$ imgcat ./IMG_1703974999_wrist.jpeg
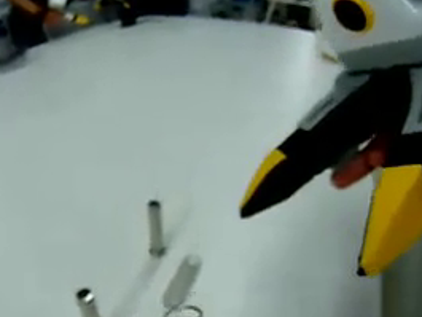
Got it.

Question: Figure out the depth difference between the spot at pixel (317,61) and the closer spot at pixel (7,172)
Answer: 0.610 m

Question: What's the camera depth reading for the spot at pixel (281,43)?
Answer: 1.207 m

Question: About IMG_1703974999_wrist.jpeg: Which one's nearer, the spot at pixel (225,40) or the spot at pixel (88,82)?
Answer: the spot at pixel (88,82)

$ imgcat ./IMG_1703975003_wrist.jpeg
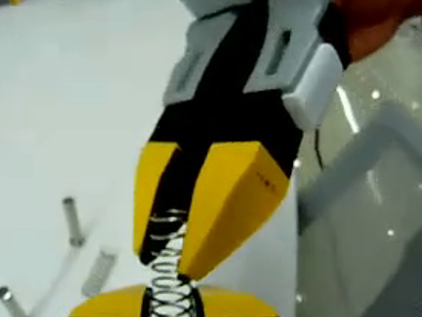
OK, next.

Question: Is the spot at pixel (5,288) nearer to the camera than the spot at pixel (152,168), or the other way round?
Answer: the spot at pixel (152,168)

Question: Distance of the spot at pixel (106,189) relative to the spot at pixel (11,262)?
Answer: 0.139 m

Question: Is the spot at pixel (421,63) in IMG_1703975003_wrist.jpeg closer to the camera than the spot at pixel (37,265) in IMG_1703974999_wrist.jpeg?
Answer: no

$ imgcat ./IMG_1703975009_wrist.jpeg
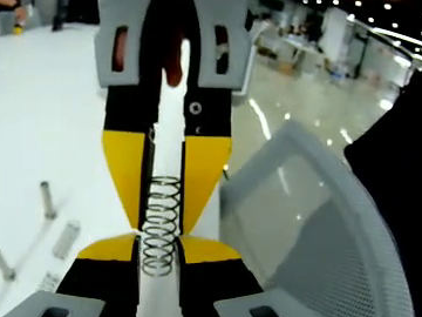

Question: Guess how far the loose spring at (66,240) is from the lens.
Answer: 0.243 m

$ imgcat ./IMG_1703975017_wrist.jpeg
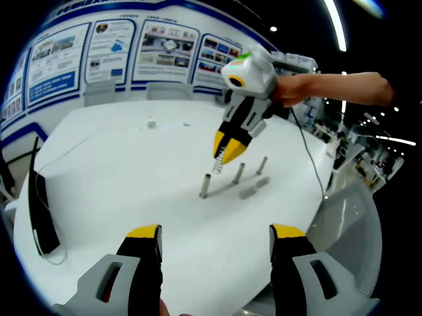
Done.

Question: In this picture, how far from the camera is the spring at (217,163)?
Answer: 0.246 m

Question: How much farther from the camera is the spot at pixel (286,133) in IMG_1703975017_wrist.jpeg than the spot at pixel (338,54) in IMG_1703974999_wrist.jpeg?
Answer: 0.790 m

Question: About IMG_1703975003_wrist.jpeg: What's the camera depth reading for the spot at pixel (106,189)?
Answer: 0.361 m

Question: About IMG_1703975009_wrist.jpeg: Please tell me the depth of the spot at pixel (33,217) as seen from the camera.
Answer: 0.250 m

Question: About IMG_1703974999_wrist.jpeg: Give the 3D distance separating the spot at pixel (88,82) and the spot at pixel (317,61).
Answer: 0.696 m

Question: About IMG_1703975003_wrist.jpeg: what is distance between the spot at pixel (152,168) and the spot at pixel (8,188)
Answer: 0.298 m

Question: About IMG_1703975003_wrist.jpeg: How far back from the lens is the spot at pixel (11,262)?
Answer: 0.259 m

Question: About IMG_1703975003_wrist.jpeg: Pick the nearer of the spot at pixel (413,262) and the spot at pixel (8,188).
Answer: the spot at pixel (413,262)

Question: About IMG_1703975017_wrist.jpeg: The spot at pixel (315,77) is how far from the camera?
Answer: 0.175 m

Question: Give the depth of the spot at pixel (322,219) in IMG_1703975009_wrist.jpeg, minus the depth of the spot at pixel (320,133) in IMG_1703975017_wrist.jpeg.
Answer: -4.057 m

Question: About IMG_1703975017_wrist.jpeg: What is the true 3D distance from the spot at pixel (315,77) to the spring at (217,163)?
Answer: 0.256 m

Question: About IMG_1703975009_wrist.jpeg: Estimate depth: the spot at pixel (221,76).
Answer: 0.110 m

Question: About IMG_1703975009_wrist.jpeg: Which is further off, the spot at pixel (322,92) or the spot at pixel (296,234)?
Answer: the spot at pixel (322,92)

